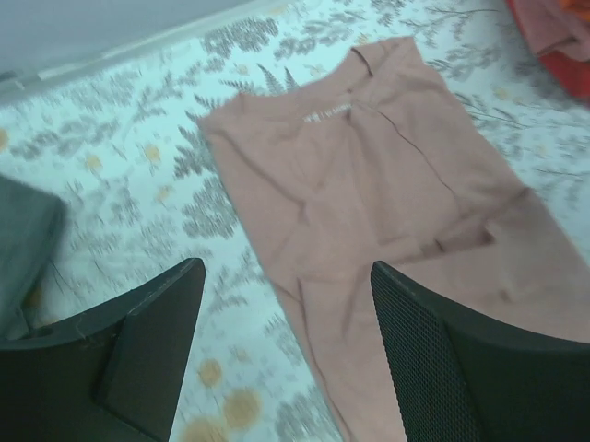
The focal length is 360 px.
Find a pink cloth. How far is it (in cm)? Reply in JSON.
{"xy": [351, 170], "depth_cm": 33.9}
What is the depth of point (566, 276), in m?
0.313
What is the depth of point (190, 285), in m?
0.132
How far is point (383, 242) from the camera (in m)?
0.323
